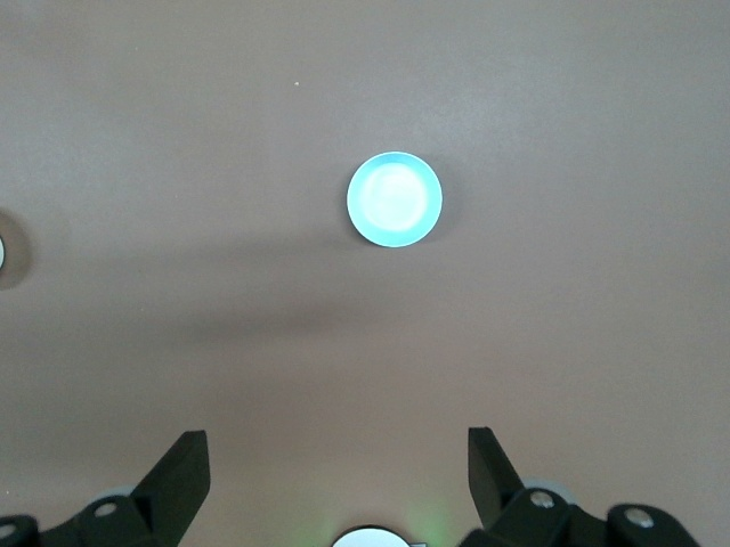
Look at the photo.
Query: What distance separates pixel <283, 337> from the camera?
Result: 64.6 cm.
Query: Report the depth value at pixel <615, 251>.
Result: 60.5 cm from the camera.
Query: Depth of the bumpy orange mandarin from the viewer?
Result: I can't answer that: there isn't a bumpy orange mandarin in the photo.
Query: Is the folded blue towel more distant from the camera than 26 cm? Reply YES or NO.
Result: I don't see any folded blue towel in this image.
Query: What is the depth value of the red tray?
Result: There isn't a red tray in this view.
